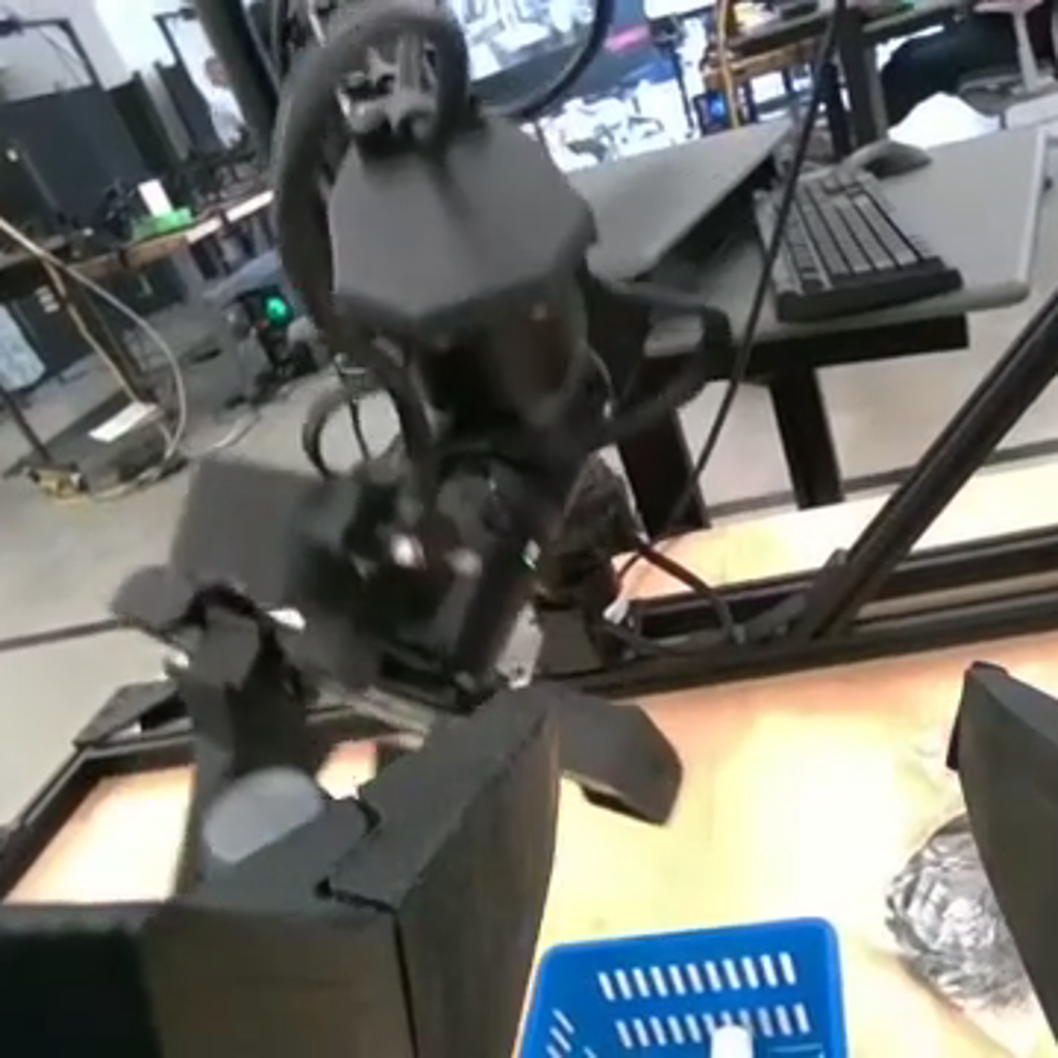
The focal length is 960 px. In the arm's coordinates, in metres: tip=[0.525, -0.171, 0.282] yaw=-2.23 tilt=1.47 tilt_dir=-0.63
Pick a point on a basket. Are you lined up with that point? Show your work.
Basket: at (636, 994)
Going straight down, the gripper lands: below the picture
Gap right in the picture ~ -0.082 m
Gap up in the picture ~ 0.154 m
Picture right, in the arm's axes = (cos(yaw), sin(yaw)) = (cos(-2.23), sin(-2.23)) = (-0.612, -0.790)
Picture up, in the arm's axes = (-sin(yaw), cos(yaw)) = (0.790, -0.612)
Move = gap right * picture right + gap up * picture up = -0.082 * (-0.612, -0.790) + 0.154 * (0.790, -0.612) = (0.172, -0.029) m
Goal = tip + move = (0.525, -0.171) + (0.172, -0.029) = (0.697, -0.200) m
Distance to move = sqrt(0.172**2 + (-0.029)**2) = 0.174 m
Lined up (within 0.02 m)? 0.174 >= 0.02, so no
